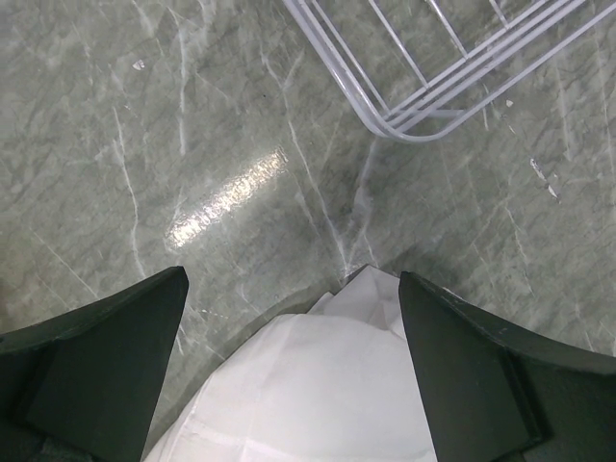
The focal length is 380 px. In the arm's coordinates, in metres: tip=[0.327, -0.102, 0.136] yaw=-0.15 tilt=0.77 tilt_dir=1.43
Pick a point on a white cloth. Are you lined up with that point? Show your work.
White cloth: at (320, 387)
Going straight down, the gripper lands at: (301, 239)
Error right in the image ~ 0.014 m
Error up in the image ~ -0.090 m
Image right, in the arm's axes = (cos(yaw), sin(yaw)) = (cos(-0.15), sin(-0.15)) = (0.989, -0.149)
Image up, in the arm's axes = (-sin(yaw), cos(yaw)) = (0.149, 0.989)
Move = error right * image right + error up * image up = 0.014 * (0.989, -0.149) + (-0.090) * (0.149, 0.989) = (0.000, -0.091) m
Target = tip + move = (0.327, -0.102) + (0.000, -0.091) = (0.327, -0.193) m
Length of the move = sqrt(0.000**2 + (-0.091)**2) = 0.091 m
Lined up (within 0.02 m)? 0.091 >= 0.02, so no
